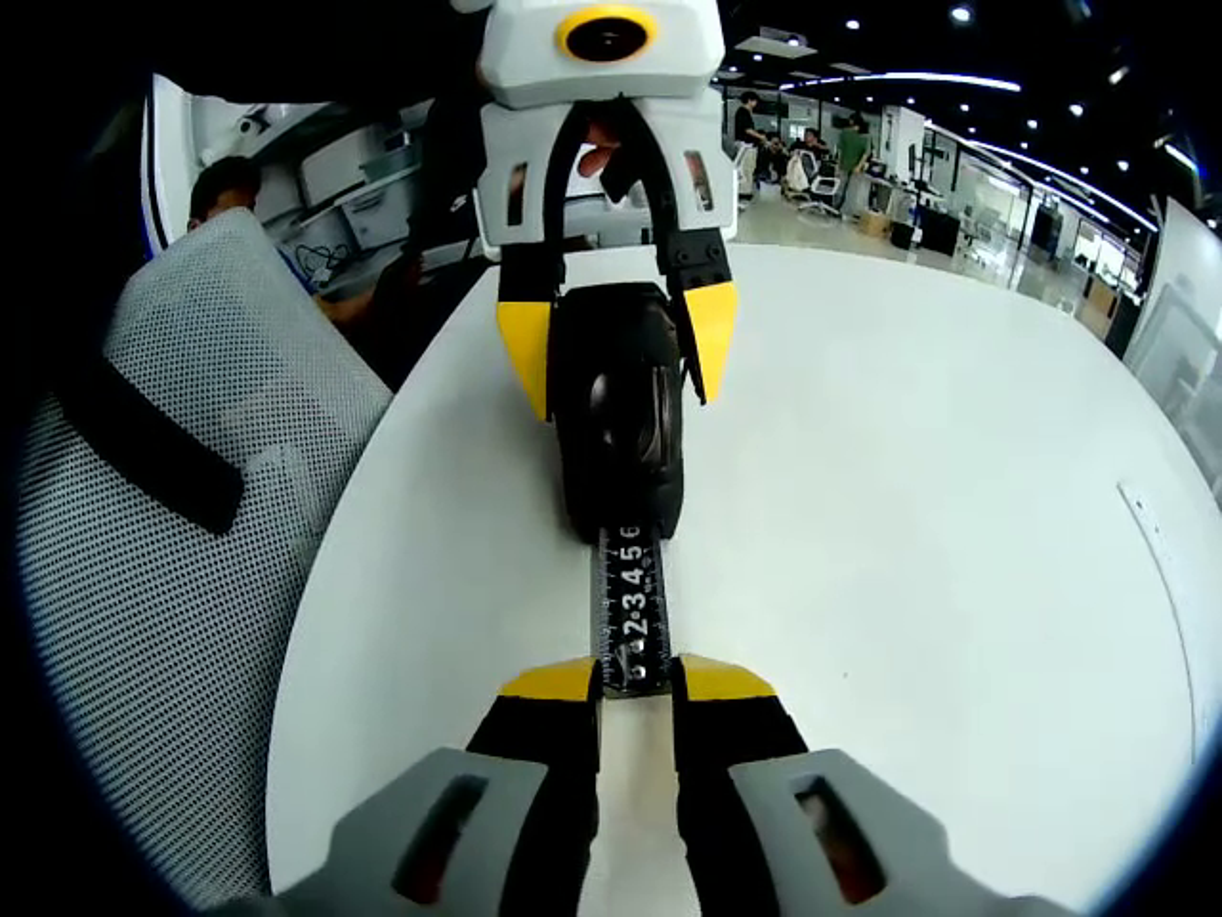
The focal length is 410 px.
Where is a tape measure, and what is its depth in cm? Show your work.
Position in the image: (631, 593)
Endpoints: (595, 615), (665, 607)
Apparent span = √((665 − 595)² + (615 − 607)²) = 70 px
True span ≈ 2.4 cm
Distance from the camera = focal length × true span ÷ apparent span = 410 × 2.4 ÷ 70 = 14.1 cm
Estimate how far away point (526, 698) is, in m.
0.079
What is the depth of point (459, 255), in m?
0.801
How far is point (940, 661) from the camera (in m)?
0.112
